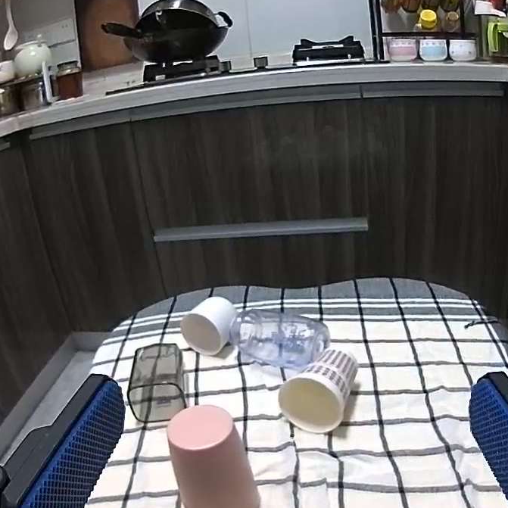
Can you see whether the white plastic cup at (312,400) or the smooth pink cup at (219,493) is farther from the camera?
The white plastic cup
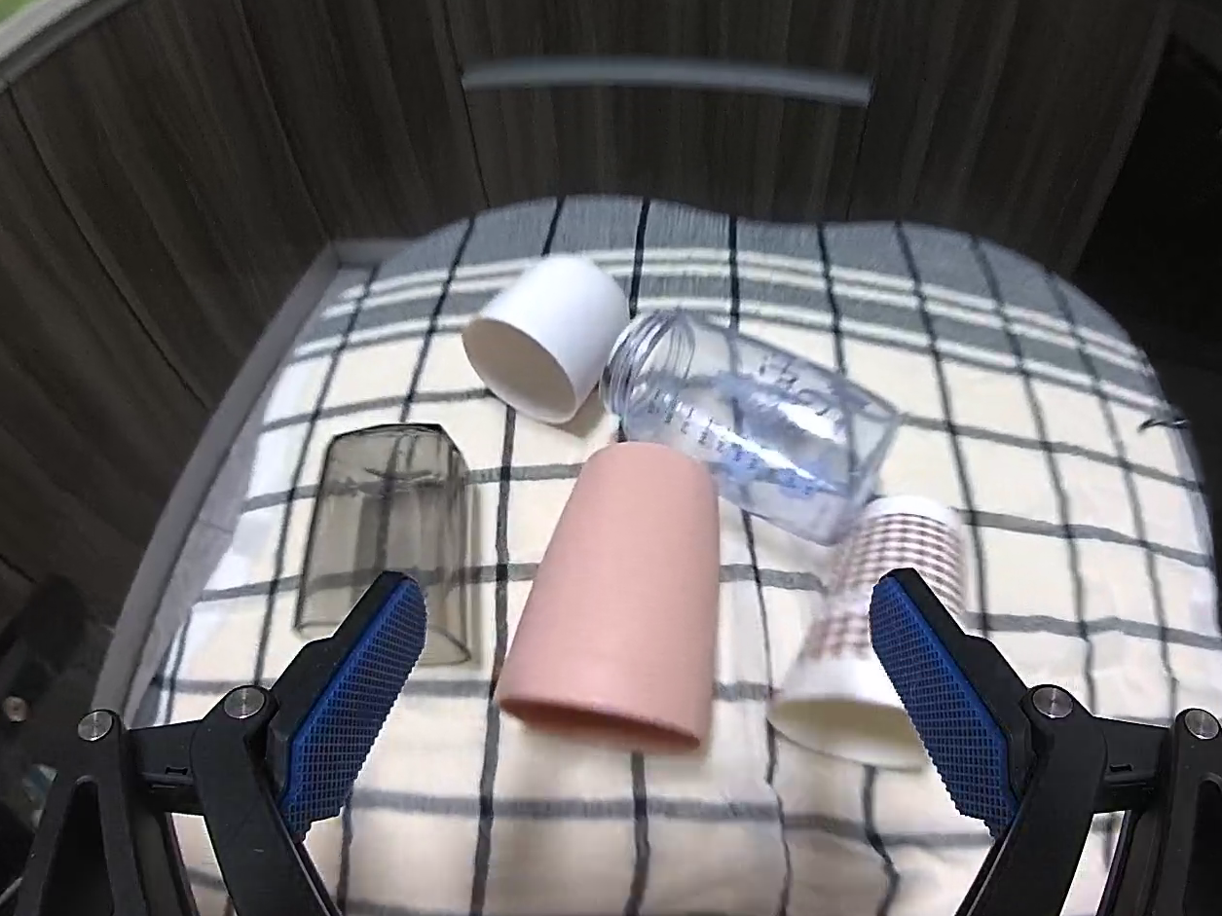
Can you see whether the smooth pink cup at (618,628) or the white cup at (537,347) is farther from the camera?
The white cup
